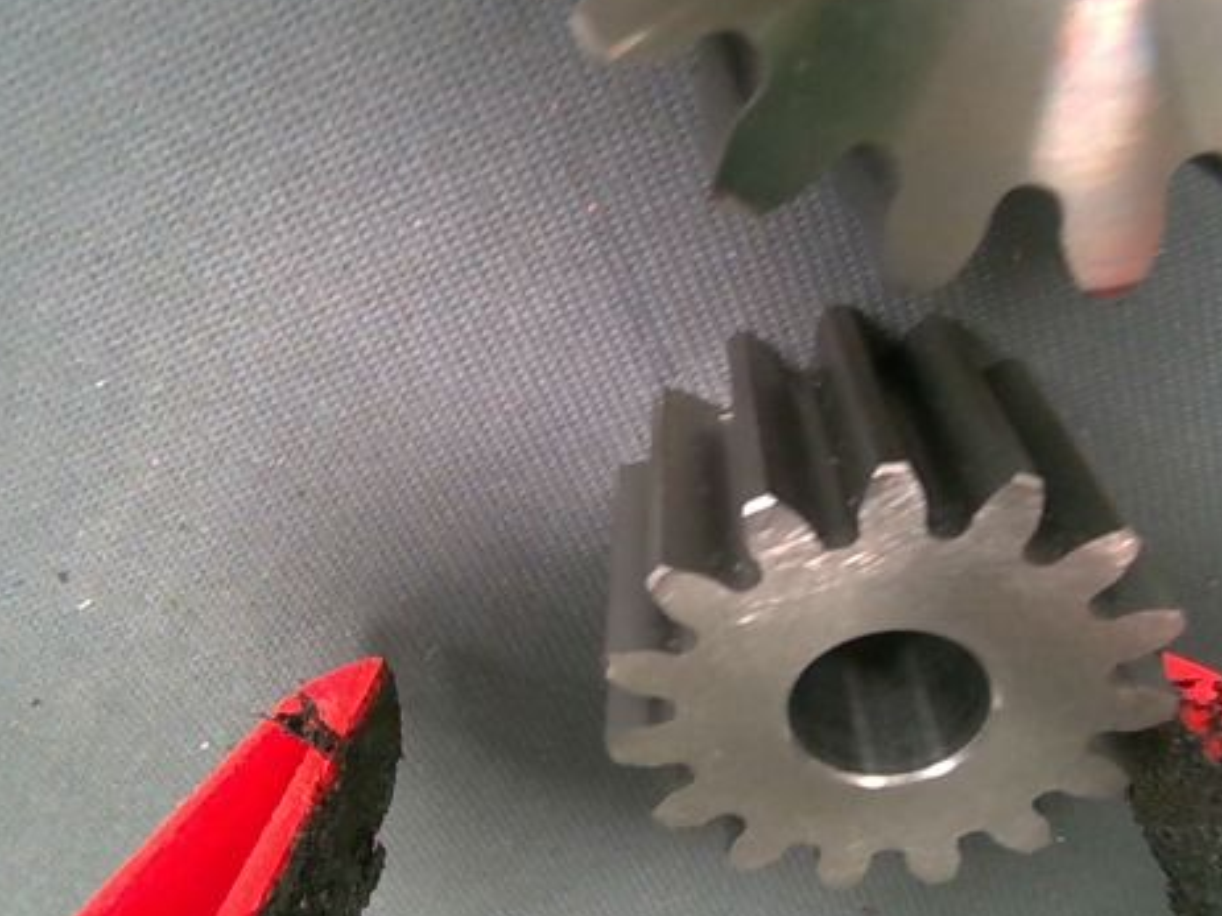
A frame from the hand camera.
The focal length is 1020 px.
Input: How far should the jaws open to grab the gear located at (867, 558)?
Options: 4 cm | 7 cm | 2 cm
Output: 4 cm
